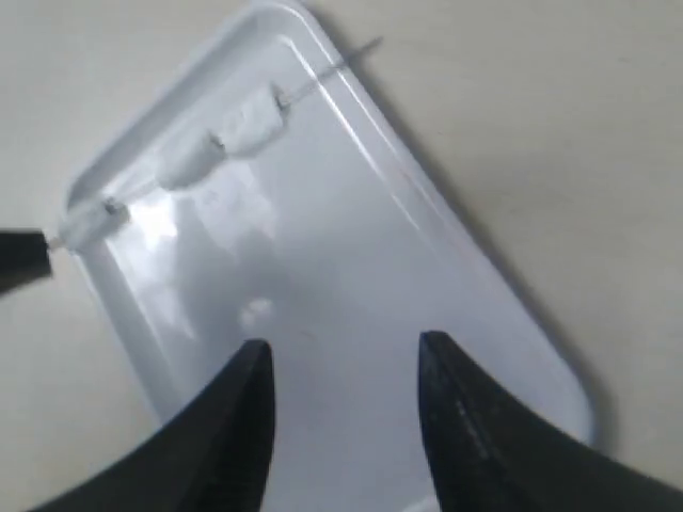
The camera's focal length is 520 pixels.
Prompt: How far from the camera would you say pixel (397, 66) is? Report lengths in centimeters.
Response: approx. 26.9 centimeters

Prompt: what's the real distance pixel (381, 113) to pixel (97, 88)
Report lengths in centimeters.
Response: approx. 19.6 centimeters

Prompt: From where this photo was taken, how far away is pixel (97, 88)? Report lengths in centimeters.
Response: approx. 34.1 centimeters

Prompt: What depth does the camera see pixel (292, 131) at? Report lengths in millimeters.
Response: approx. 285 millimeters

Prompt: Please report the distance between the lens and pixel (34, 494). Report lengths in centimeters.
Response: approx. 33.3 centimeters

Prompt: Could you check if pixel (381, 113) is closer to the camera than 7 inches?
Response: no

